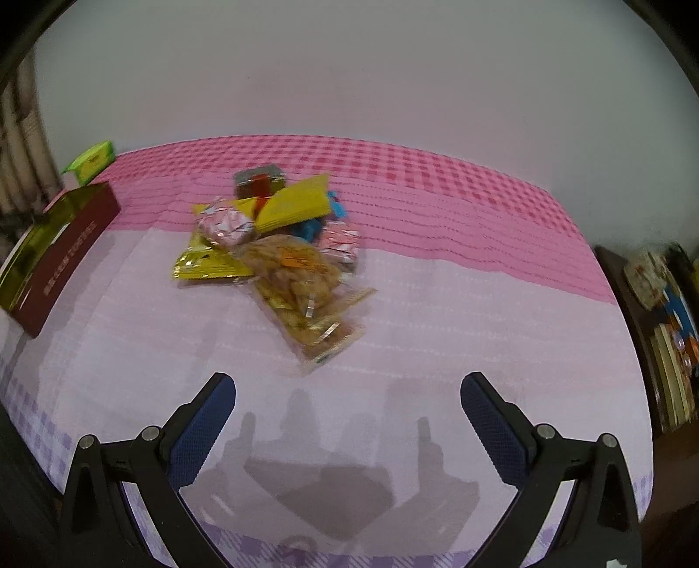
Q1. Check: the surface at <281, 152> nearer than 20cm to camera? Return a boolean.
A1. False

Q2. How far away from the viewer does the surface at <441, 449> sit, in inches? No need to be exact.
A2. 6in.

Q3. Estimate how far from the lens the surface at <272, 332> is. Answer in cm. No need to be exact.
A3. 19cm.

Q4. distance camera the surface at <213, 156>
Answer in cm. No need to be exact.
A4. 37cm.

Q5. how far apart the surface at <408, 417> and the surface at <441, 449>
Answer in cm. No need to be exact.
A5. 3cm.

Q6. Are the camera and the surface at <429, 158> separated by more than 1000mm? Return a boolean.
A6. False

